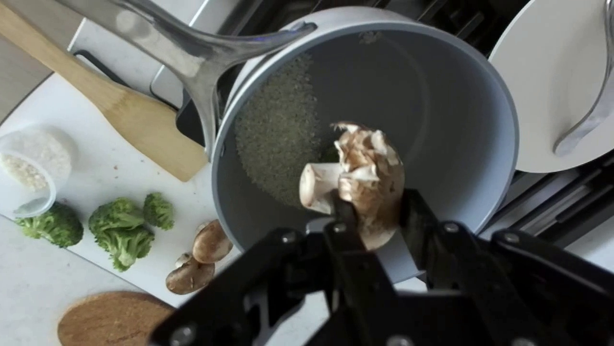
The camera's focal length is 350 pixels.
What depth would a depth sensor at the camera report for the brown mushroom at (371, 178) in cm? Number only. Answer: 14.1
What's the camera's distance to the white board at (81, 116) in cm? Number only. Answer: 33.3
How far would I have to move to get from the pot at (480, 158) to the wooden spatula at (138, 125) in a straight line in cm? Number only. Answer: 30.2
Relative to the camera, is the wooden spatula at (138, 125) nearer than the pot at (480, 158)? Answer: No
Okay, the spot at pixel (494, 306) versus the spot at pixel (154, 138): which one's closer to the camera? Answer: spot at pixel (494, 306)
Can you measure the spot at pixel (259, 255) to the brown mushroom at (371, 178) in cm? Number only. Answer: 5.6
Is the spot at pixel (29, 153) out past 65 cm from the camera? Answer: No
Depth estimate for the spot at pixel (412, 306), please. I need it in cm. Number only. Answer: 9.1
